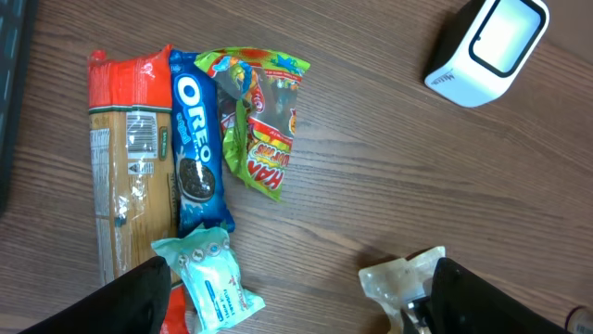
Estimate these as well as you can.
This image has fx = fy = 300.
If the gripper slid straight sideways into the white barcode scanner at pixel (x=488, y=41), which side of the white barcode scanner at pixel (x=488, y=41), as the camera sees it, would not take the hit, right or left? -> right
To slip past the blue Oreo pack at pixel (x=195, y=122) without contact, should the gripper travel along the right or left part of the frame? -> right
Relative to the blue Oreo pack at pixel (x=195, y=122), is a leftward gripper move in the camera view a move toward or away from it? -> toward
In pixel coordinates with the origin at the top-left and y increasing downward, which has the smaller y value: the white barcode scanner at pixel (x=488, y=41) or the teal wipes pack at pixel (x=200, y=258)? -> the white barcode scanner
